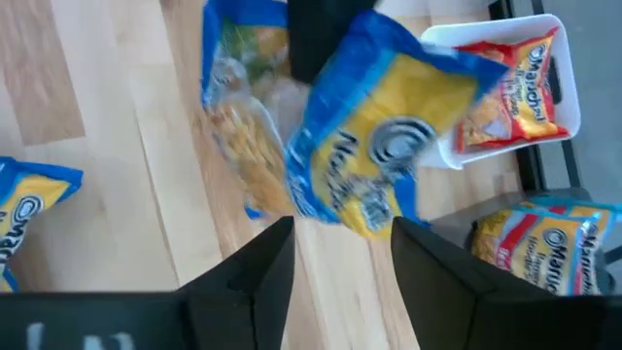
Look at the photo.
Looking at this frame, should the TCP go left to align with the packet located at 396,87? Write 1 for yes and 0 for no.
0
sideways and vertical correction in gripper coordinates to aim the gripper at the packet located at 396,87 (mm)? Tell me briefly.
The gripper should go 20 mm right and 46 mm up.
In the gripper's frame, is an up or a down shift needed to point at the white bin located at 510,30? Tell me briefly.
You'd move up.
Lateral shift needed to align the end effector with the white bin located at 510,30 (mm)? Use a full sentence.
Laterally, the white bin located at 510,30 lies away from the gripper tips by 210 mm right.
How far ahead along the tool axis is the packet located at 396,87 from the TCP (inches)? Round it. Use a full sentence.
In the pointing direction, the distance still to close between the jaws and the packet located at 396,87 is 1 in.
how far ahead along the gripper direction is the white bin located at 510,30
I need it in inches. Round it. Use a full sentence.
To be level with the white bin located at 510,30, the gripper must still advance 11 in.
